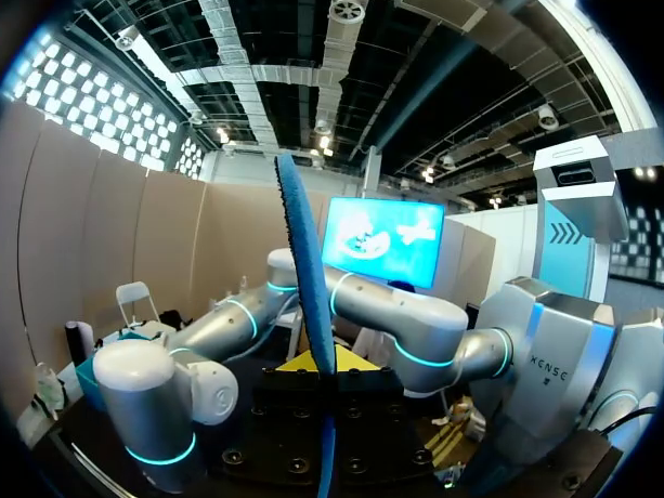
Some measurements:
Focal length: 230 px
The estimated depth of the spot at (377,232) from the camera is 185.2 cm.
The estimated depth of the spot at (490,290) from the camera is 248.1 cm.
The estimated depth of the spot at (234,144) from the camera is 690.0 cm.
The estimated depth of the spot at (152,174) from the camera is 181.1 cm.
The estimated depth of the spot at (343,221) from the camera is 203.5 cm.
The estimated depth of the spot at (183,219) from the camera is 224.2 cm.
